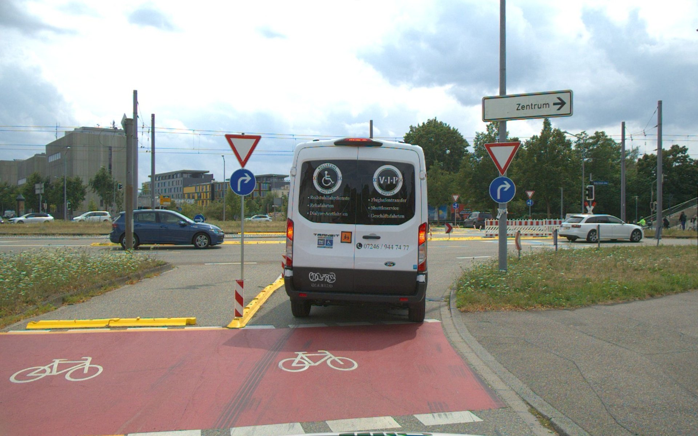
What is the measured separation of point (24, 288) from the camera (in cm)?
913

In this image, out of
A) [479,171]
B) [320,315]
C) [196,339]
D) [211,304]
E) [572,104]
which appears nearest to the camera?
[196,339]

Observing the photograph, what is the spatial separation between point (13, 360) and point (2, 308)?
102 inches

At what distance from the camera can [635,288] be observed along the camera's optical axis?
1160cm

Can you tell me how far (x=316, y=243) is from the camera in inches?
305

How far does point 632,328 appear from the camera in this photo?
26.2 feet

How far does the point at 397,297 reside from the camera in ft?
24.7

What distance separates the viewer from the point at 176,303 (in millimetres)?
9893

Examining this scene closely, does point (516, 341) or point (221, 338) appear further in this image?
point (221, 338)

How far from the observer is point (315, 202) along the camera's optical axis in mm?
7862

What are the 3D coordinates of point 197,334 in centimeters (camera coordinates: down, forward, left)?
(147, 753, 202)

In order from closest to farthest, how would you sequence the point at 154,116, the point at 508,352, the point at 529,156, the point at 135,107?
the point at 508,352 → the point at 135,107 → the point at 154,116 → the point at 529,156

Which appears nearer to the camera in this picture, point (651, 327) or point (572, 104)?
point (651, 327)

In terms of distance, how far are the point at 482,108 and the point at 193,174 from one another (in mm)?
6836

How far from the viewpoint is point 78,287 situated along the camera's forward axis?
1028 cm

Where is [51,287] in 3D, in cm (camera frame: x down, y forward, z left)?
(117, 983, 507)

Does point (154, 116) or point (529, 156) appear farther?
point (529, 156)

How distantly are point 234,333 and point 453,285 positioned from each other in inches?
256

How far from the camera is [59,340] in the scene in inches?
277

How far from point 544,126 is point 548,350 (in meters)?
66.2

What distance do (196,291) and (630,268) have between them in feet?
36.3

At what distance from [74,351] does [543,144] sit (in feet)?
218

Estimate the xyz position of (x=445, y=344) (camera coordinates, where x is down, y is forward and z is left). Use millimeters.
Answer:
(1505, 7104, -1100)
